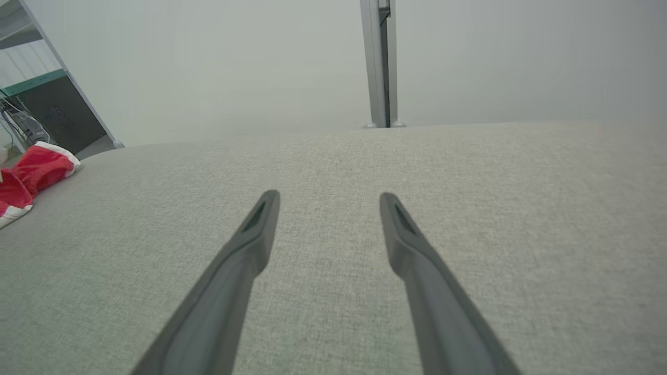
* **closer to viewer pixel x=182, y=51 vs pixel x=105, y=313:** pixel x=105, y=313
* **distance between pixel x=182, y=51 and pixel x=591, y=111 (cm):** 96
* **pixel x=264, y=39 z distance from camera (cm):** 59
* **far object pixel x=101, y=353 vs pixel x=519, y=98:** pixel x=519, y=98
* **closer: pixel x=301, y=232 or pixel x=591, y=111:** pixel x=301, y=232
